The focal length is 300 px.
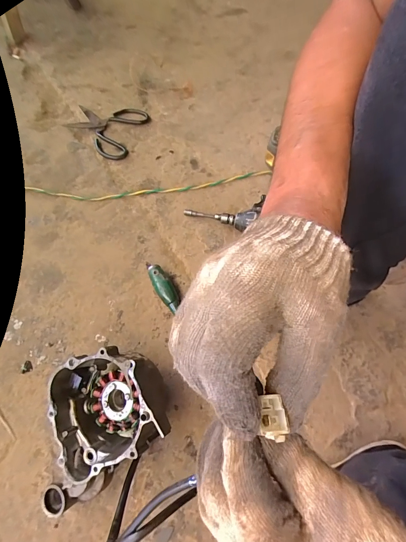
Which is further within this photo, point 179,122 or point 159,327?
point 179,122

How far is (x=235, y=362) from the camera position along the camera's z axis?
14.6 cm

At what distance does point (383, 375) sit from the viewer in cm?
50.4

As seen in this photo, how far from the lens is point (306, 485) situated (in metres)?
0.166

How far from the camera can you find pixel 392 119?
189mm

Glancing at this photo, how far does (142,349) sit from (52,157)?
48.9 cm

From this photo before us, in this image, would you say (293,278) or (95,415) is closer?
(293,278)

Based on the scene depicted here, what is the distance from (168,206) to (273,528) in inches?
22.24

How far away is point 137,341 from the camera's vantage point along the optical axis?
20.70 inches

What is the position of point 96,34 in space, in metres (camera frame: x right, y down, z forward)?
(-0.299, -0.664, 0.838)

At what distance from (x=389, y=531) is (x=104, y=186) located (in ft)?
2.206

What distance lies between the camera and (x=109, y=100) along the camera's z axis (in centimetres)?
75.8

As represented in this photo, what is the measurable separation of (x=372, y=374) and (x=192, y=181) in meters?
0.511

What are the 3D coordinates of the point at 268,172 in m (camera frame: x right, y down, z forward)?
(0.146, -0.221, 0.667)

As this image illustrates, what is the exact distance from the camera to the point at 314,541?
5.93 inches

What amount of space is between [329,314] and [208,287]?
7.0 centimetres

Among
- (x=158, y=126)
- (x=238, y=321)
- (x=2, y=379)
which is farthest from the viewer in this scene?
(x=158, y=126)

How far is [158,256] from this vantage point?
589 mm

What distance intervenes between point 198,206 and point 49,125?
0.449m

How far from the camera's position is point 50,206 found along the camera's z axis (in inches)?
25.27

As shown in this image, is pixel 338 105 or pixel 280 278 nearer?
pixel 280 278

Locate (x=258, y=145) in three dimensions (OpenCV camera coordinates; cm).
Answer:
(13.1, -29.7, 70.6)

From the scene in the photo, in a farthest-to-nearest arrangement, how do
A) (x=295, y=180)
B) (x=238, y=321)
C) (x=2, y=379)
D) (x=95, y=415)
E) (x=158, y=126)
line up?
(x=158, y=126)
(x=2, y=379)
(x=95, y=415)
(x=295, y=180)
(x=238, y=321)
